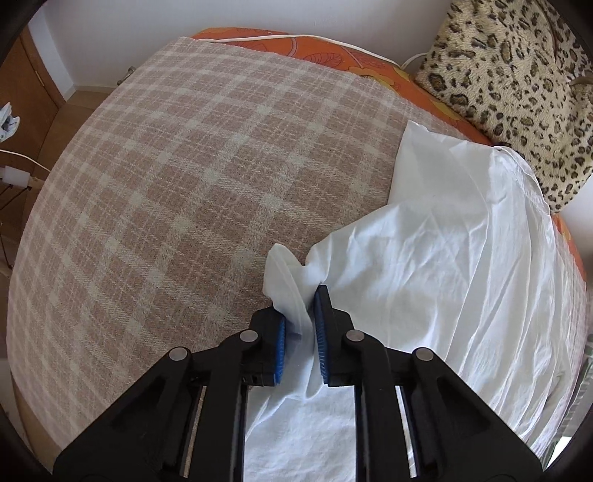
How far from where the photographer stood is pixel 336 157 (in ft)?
0.536

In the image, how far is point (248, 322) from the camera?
12.4cm

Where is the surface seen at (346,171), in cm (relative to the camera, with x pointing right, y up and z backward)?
(3.6, 4.7, -16.1)

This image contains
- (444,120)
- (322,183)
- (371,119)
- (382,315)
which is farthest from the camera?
(444,120)

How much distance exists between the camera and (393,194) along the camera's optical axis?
154mm

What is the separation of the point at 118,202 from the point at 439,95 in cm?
37.3

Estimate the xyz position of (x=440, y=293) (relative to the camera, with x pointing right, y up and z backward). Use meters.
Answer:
(0.094, -0.039, -0.126)

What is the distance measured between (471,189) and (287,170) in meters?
0.153

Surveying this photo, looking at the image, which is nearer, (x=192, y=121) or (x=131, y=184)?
(x=131, y=184)

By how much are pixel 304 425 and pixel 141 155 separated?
0.230 metres

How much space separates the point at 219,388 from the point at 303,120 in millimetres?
187

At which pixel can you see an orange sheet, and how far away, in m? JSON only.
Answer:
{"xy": [333, 52], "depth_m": 0.225}

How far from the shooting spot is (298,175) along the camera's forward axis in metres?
0.156

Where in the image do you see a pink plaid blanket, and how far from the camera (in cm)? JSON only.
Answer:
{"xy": [185, 185], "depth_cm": 14.5}

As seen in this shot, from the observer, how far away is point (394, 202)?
0.142 m

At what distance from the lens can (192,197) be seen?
5.64 inches

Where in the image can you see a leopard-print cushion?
[511, 74]

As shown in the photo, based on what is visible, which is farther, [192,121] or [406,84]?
[406,84]

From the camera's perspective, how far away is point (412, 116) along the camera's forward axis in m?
0.194

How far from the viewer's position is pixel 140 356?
0.349ft
